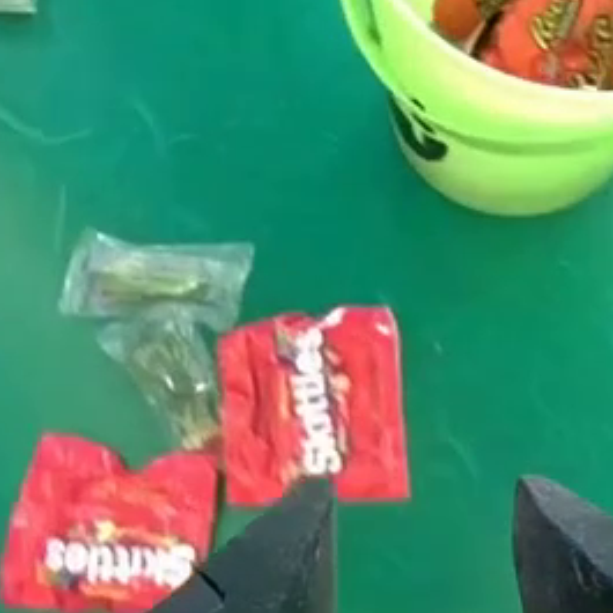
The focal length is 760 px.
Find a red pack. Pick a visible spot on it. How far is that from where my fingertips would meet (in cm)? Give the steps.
Where the fingertips would meet: pixel (441, 517), depth ≈ 10.9 cm
Red pack: pixel (311, 371), depth ≈ 30.4 cm
Ahead = object depth − fingertip depth = 30.4 − 10.9 = 19.5 cm
Right of the fingertips ≈ -3.4 cm
Down from the fingertips ≈ -2.6 cm
Distance = √(ahead² + right² + down²) = √(19.5² + (-3.4)² + (-2.6)²) = 20.0 cm
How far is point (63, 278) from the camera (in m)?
0.321
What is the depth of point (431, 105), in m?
0.241
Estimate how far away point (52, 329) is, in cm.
31.6
